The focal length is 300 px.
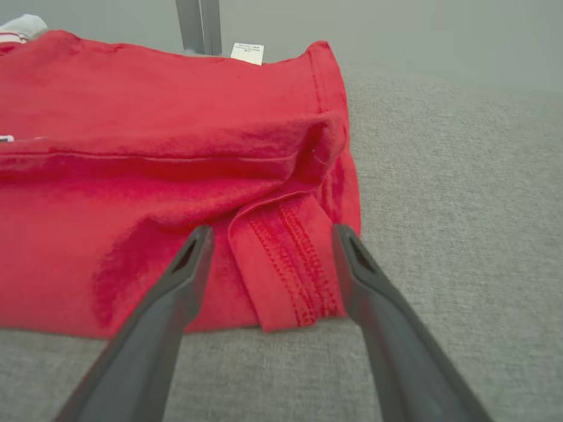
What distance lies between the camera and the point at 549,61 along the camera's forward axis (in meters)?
0.525

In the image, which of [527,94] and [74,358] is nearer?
[74,358]

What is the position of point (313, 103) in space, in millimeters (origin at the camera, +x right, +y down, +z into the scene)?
(20, -67, 188)

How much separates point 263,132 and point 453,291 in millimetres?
101

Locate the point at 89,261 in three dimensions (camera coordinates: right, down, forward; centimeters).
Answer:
(-7.1, 1.9, 10.5)

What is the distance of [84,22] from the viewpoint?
0.516 meters

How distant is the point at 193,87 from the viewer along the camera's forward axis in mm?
205

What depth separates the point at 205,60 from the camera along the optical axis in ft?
0.784

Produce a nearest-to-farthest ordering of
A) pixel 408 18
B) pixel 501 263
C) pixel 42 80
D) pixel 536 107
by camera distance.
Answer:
pixel 501 263 → pixel 42 80 → pixel 536 107 → pixel 408 18

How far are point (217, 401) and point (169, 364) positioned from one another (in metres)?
0.032

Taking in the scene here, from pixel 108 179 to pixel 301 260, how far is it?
95 mm

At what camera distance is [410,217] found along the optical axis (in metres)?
0.148

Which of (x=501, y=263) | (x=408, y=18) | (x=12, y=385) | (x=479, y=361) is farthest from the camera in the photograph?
(x=408, y=18)

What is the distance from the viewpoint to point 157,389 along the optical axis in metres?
0.063

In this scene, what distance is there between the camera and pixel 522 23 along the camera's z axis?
482 mm

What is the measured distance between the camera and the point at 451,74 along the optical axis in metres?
0.550

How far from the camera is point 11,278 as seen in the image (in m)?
0.100

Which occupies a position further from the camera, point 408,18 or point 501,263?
point 408,18

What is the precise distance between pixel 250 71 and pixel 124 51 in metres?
0.104

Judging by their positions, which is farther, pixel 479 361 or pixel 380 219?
pixel 380 219

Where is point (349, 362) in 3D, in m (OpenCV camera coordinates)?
(0.023, 0.051, 0.103)

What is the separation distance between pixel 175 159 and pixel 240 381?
9.0 cm

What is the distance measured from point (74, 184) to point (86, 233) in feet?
0.108
